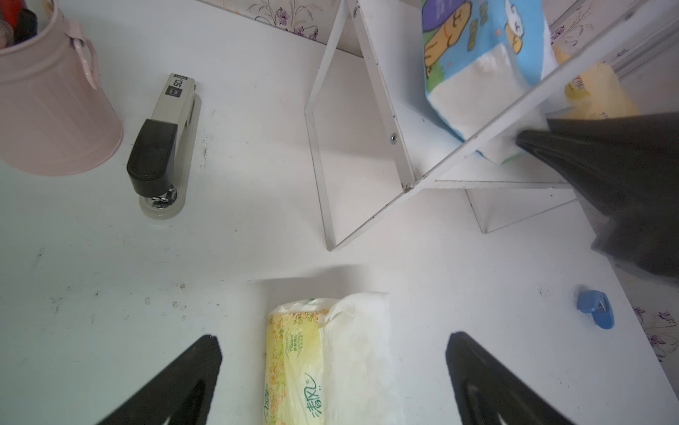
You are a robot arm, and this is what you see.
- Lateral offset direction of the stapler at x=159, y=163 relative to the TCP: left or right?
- Left
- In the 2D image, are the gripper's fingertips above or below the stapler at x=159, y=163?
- Below
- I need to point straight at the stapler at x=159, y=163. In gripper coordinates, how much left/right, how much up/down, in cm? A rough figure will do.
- Left by 15 cm / up by 3 cm
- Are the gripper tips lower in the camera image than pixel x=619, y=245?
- Yes
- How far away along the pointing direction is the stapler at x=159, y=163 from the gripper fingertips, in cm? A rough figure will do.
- 13 cm
